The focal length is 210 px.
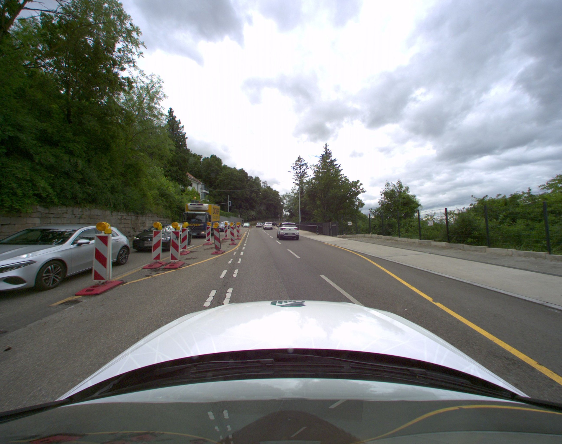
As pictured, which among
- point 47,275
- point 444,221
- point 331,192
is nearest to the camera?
point 47,275

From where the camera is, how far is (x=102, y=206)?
1247cm

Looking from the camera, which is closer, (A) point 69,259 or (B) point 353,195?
(A) point 69,259

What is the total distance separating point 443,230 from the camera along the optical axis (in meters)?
13.1

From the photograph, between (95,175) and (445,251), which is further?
(95,175)

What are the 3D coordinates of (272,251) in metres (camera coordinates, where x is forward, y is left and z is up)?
(11.06, 0.65, -1.57)

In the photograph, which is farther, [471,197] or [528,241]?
[471,197]

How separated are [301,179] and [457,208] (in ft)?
126

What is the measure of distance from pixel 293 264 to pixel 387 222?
1547 cm

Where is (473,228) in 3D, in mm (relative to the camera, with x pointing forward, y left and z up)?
(10805, -9690, -372)

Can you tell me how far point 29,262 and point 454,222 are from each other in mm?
17480

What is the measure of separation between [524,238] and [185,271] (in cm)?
1477

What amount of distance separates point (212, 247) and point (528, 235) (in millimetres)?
16738

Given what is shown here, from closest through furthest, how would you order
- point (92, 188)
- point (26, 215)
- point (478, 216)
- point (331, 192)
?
point (26, 215), point (92, 188), point (478, 216), point (331, 192)

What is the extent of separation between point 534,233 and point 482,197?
5176 millimetres

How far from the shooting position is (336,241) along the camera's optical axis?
16447 millimetres

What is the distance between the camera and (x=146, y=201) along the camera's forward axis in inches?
672

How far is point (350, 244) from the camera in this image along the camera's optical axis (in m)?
14.3

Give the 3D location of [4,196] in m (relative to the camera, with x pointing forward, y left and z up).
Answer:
(7.30, 9.73, 0.82)

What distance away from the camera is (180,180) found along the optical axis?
53634 mm

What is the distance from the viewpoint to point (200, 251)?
35.7ft

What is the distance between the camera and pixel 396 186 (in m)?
21.2

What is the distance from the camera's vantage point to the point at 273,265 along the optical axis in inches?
295
